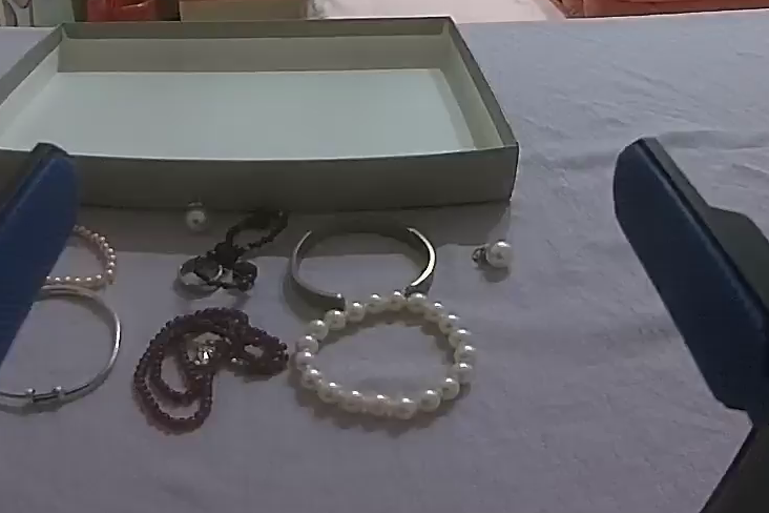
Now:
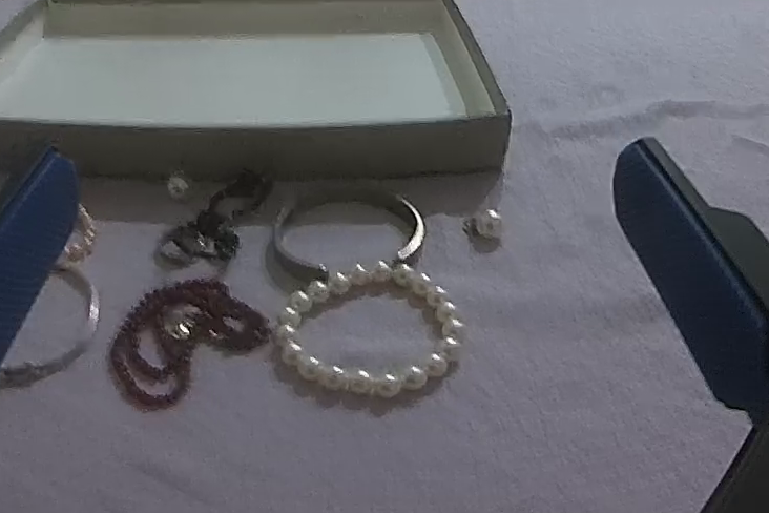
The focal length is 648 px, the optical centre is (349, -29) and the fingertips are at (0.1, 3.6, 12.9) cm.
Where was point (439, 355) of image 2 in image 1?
[452, 378]
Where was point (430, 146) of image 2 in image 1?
[440, 178]
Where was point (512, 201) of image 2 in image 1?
[519, 230]
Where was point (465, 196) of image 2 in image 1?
[475, 226]
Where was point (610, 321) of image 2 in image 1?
[614, 343]
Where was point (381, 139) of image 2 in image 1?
[392, 171]
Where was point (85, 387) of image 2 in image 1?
[110, 411]
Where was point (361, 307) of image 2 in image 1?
[376, 334]
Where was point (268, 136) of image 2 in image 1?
[282, 168]
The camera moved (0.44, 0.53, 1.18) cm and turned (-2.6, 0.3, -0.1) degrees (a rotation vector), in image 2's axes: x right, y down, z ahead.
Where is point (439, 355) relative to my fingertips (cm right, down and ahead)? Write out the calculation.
Match in image 1: (452, 378)
Lens distortion: too large to triangulate
Depth ≈ 20.5 cm
Right of the camera ≈ 3.3 cm
Down from the camera ≈ 14.0 cm
Offset = (right, down, depth) − fingertips = (3.3, 14.0, 20.5) − (0.1, 3.6, 12.9) = (3.2, 10.4, 7.6) cm
If I closed now, would that point be between the fingertips? no
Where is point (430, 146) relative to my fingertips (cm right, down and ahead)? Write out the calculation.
Match in image 1: (440, 178)
Lens distortion: small
Corrected for the turn = (440, 178) rotated by (2.6, -0.3, 0.1) degrees = (435, 146)
Parallax in x = 435 − 430 = 5 px, too small to triangulate
Depth ≈ 31.2 cm
Right of the camera ≈ 4.0 cm
Down from the camera ≈ 8.7 cm
Offset = (right, down, depth) − fingertips = (4.0, 8.7, 31.2) − (0.1, 3.6, 12.9) = (3.9, 5.1, 18.3) cm
If I closed now, would that point be between the fingertips? no
